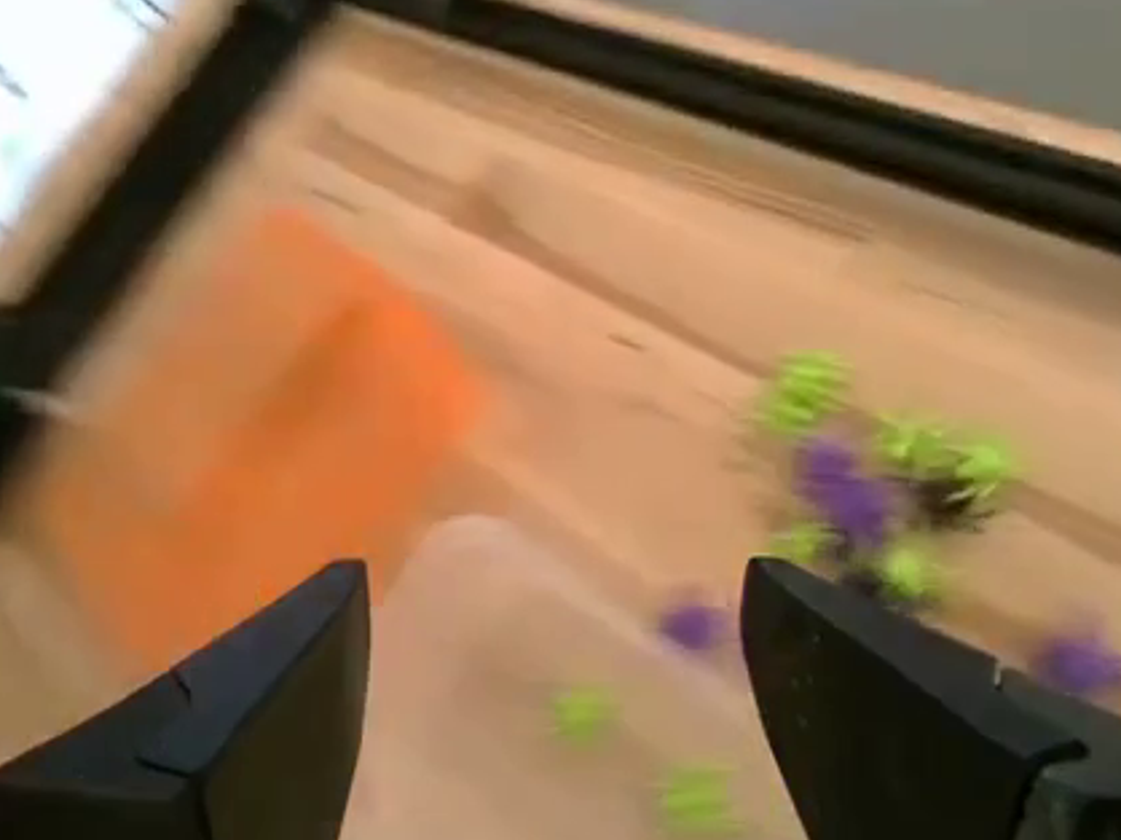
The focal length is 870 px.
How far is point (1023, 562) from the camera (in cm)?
27.5
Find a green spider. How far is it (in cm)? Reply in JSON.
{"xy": [693, 790], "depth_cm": 29.5}
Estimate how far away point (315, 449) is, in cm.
42.4
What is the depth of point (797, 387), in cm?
32.6
